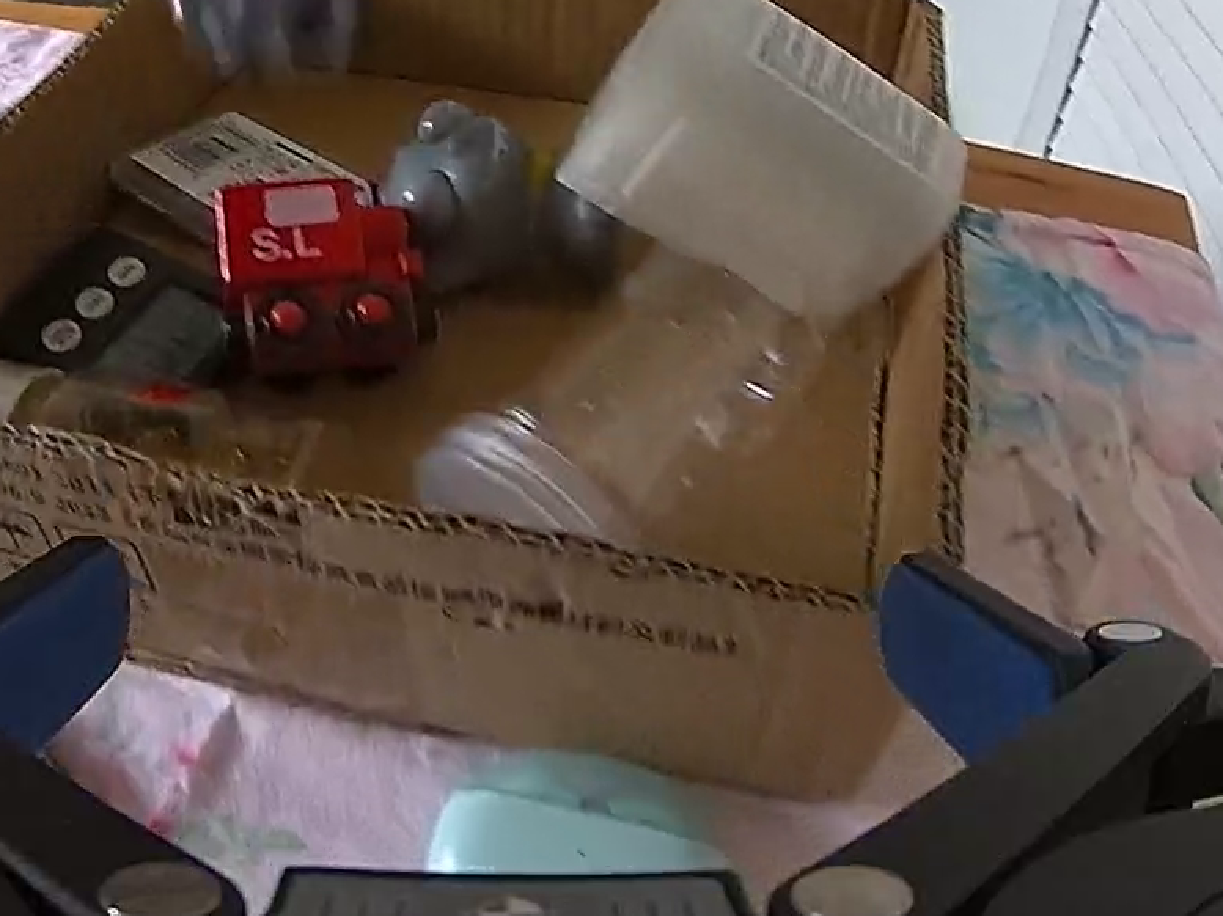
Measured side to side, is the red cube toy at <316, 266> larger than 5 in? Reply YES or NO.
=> NO
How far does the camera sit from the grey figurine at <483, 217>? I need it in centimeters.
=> 30.7
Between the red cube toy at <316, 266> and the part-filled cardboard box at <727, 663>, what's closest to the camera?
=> part-filled cardboard box
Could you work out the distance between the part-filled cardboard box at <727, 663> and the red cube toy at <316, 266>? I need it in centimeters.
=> 14.2
